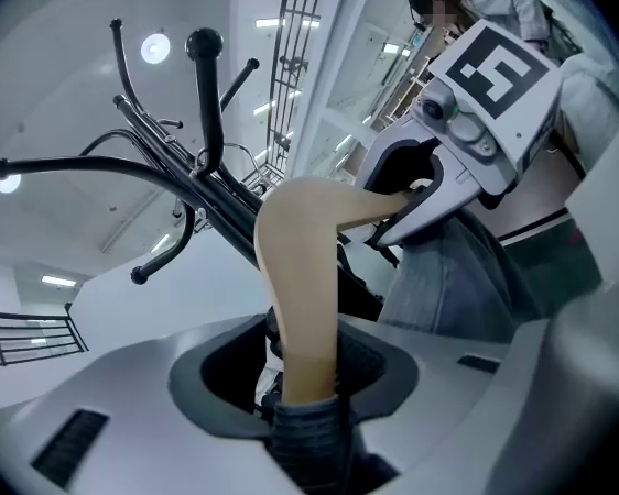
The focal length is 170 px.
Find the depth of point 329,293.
Approximately 8.7 centimeters.
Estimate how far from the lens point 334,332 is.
I'd say 8.0 centimeters.
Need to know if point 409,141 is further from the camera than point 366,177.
no
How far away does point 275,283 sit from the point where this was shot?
Roughly 9.0 centimeters.
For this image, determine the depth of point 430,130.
I'd say 10.9 centimeters.
